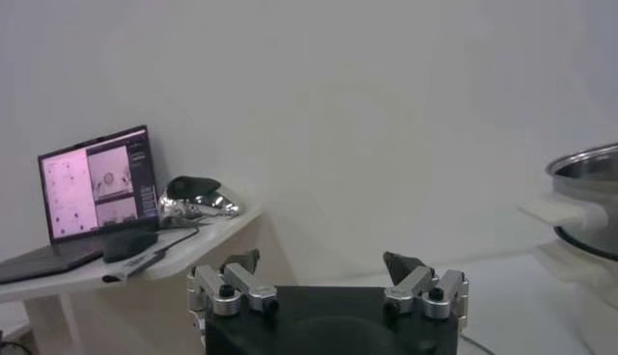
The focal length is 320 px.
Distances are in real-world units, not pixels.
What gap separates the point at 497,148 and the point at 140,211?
0.841 m

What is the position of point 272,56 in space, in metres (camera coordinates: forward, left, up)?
(0.731, 0.083, 0.290)

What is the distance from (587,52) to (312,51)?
523 millimetres

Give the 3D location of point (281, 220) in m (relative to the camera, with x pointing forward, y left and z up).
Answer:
(0.764, 0.066, -0.090)

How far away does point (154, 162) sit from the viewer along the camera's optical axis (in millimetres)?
844

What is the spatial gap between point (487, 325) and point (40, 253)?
0.956m

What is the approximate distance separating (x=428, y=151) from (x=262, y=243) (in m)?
0.439

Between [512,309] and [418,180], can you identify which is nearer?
[512,309]

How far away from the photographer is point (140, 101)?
0.835m

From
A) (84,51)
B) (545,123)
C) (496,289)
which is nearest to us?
(496,289)

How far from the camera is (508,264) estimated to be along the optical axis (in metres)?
0.605

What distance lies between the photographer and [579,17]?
0.579 metres

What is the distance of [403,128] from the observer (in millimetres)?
675

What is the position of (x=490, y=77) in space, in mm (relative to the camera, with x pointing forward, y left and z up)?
(625, -358, 208)

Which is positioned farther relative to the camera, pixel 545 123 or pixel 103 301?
pixel 103 301

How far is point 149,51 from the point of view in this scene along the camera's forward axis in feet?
2.672

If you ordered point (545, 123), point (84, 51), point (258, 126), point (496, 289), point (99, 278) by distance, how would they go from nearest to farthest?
point (99, 278) → point (496, 289) → point (545, 123) → point (258, 126) → point (84, 51)

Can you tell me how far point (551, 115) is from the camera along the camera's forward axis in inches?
23.87

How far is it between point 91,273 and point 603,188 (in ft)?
2.119

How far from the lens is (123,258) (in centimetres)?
52.3

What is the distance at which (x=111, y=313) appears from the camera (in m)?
0.907

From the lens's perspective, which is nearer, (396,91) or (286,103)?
(396,91)

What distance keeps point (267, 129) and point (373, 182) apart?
10.75 inches
